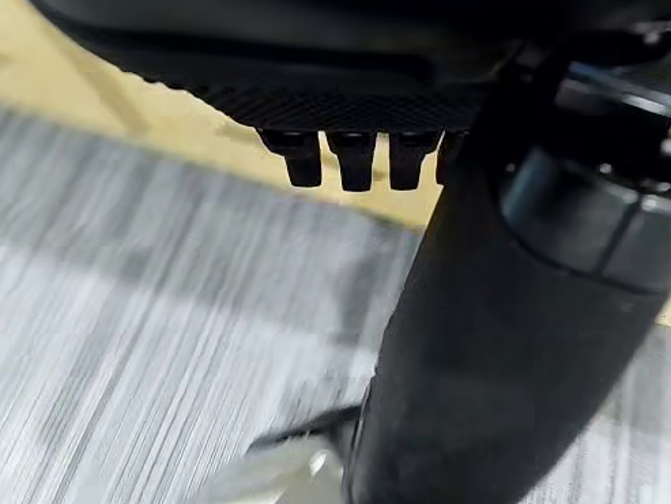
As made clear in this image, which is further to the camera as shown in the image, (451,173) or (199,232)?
(199,232)

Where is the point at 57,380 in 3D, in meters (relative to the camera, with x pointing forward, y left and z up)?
(0.575, 0.350, -0.164)

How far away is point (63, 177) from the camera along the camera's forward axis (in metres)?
0.640

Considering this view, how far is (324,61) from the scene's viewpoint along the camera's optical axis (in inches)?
2.15

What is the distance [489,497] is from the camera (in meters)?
0.079

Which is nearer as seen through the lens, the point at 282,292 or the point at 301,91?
the point at 301,91

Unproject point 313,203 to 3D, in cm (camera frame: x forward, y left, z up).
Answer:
(63.5, 3.1, 7.2)

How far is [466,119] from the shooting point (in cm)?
7.7

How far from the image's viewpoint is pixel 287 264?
610 mm

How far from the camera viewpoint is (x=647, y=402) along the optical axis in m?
0.574

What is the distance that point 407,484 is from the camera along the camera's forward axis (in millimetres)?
86

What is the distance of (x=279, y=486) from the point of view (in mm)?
279

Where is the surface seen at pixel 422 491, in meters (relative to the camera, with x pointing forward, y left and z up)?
(0.084, -0.018, -0.049)

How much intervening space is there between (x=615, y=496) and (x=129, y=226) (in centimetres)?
77.8

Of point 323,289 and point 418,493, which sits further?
point 323,289

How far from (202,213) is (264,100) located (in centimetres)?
58.2

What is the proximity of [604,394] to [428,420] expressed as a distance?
29 mm

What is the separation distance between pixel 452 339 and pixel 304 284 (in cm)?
54.5

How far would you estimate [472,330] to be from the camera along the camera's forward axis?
2.34 inches

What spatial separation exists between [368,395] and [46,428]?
61.8cm

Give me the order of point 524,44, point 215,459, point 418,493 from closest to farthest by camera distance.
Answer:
1. point 524,44
2. point 418,493
3. point 215,459

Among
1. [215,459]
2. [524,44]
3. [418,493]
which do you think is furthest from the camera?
[215,459]

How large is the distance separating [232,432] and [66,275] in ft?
1.014
